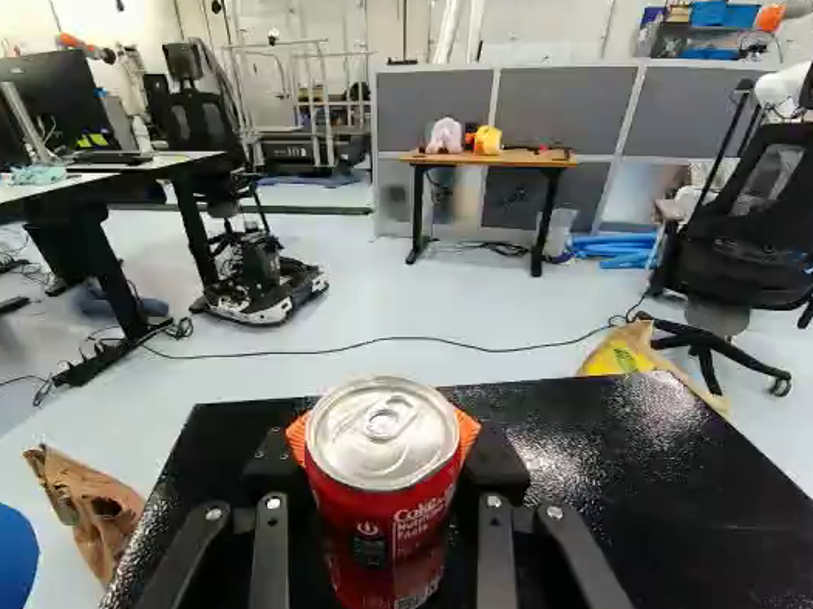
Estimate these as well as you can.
I'm about to grab the red can located at (382, 436). How wide is it in centimeters?
=> 5.3
Farther one, the brown paper bag located at (93, 504) or the red can located at (382, 436)?
=> brown paper bag
